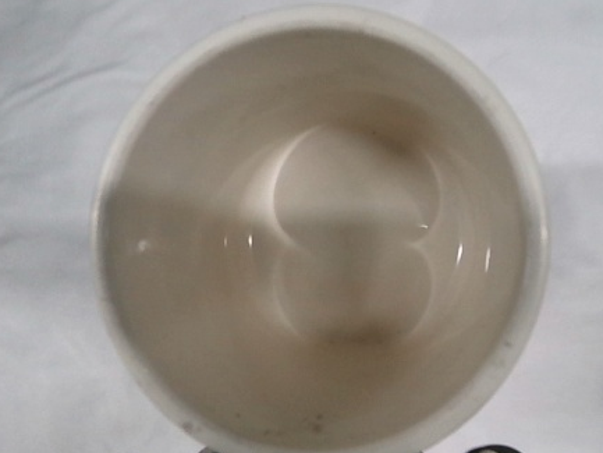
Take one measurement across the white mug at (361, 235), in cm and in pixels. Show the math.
Real size ≈ 9.0 cm
Endpoints: (99, 269), (545, 213)
Size in the image = √((545 − 99)² + (269 − 213)²) = 450 px
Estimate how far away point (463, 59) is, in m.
0.107
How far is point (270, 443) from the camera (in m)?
0.105
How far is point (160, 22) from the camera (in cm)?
30.3
